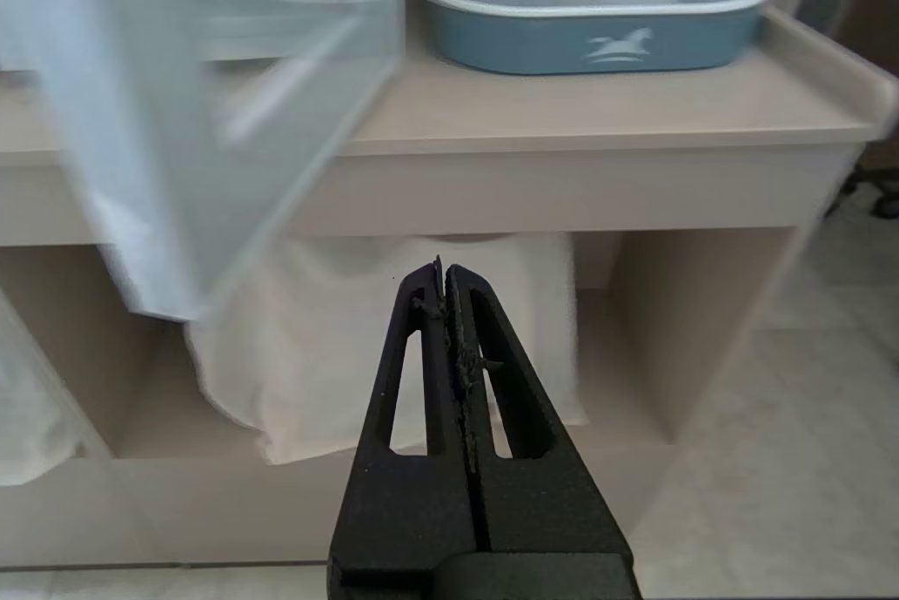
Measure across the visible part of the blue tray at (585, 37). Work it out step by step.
True span ≈ 31.0 cm
Edge pixels: (432, 37), (753, 37)
Span in pixels = 753 - 432 = 321 px
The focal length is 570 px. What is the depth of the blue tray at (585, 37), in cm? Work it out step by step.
Distance = focal length · true span / span in pixels = 570 · 31.0 / 321 = 55.0 cm
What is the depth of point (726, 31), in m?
0.528
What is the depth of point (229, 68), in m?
0.554
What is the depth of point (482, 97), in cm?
51.5
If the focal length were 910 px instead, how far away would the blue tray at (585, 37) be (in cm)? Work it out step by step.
Distance = focal length · true span / span in pixels = 910 · 31.0 / 321 = 87.9 cm
